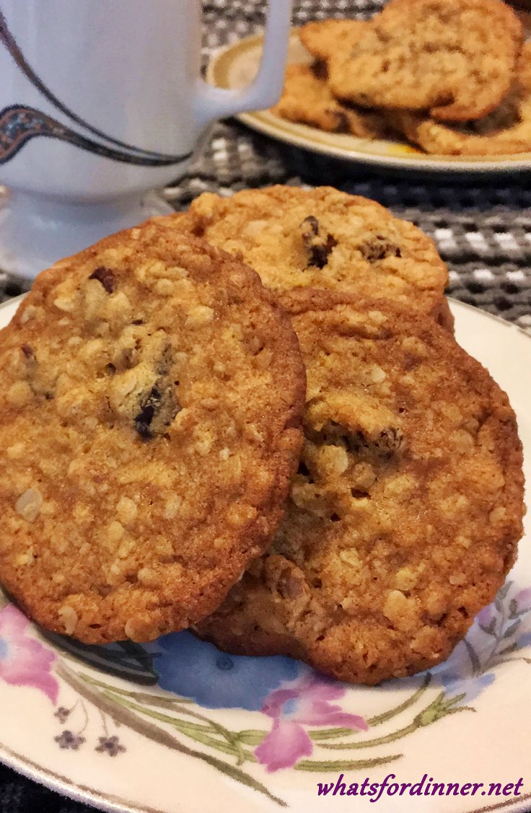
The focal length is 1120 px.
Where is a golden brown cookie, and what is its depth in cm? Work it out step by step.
Pixel: (383, 501)
Edge pixels: (344, 677), (426, 319)
Size in pixels = sqrt((426 - 344)**2 + (677 - 319)**2) = 367 px
Real size ~ 7.5 cm
Depth = focal length * real size / size in pixels = 1120 * 7.5 / 367 = 22.9 cm
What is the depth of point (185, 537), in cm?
21.4
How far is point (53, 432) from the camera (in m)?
0.233
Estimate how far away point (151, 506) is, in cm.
21.8
